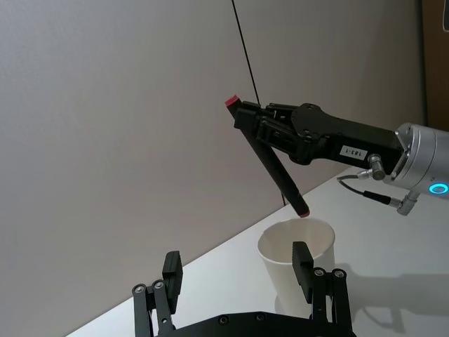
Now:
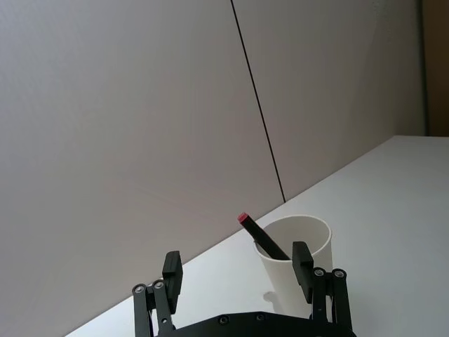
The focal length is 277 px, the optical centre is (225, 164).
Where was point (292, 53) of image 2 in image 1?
[294, 57]
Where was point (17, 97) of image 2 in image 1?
[20, 96]
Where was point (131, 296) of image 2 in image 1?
[130, 298]
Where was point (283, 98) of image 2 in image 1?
[284, 102]
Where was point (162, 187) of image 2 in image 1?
[163, 189]
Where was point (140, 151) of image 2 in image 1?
[142, 152]
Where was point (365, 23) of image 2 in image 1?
[366, 29]
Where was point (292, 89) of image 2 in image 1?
[293, 93]
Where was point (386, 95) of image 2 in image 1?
[385, 100]
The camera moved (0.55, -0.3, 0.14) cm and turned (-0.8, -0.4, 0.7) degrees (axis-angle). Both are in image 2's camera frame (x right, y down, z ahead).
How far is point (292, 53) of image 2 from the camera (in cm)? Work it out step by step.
Same point in image 1: (294, 57)
Lens distortion: small
With the camera's turn undone = (294, 57) rotated by (0.8, 0.4, -0.7) degrees = (295, 51)
Parallax in x = 295 - 292 = 3 px, too small to triangulate
Estimated depth: about 58.1 cm
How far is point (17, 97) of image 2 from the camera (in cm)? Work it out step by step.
Same point in image 1: (20, 96)
Lens distortion: small
With the camera's turn undone = (20, 96) rotated by (0.8, 0.4, -0.7) degrees = (21, 95)
Parallax in x = 21 - 17 = 4 px, too small to triangulate
Estimated depth: about 36.4 cm
